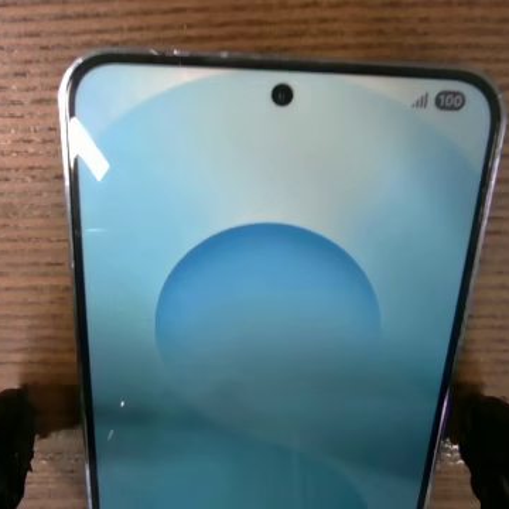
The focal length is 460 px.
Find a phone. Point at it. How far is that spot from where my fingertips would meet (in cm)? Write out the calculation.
Where the fingertips would meet: pixel (250, 418), depth ≈ 9.5 cm
Phone: pixel (260, 474), depth ≈ 9.2 cm
Forward = object depth - fingertip depth = 9.2 - 9.5 = -0.3 cm
Right of the fingertips ≈ 0.2 cm
Down from the fingertips ≈ 1.0 cm
Straight-line distance = √(forward² + right² + down²) = √((-0.3)² + 0.2² + 1.0²) = 1.1 cm
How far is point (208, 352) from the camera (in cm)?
8.4
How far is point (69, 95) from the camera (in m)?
0.073
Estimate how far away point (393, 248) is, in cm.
7.9
